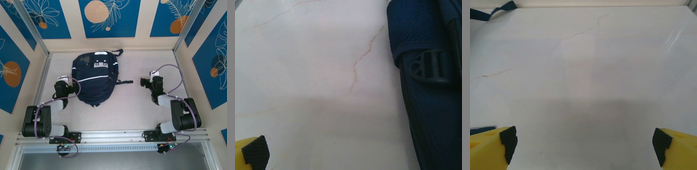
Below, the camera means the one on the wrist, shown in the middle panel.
Q: Could you tell me how far apart the black buckle located at (430, 65) and the point at (454, 120) really are? In millimeters, please.
A: 45 millimetres
Q: Depth to the point at (318, 167), please. In millimeters, please.
A: 161 millimetres
Q: From the point at (318, 167), how far is the point at (235, 61)? In millimeters, please.
A: 154 millimetres
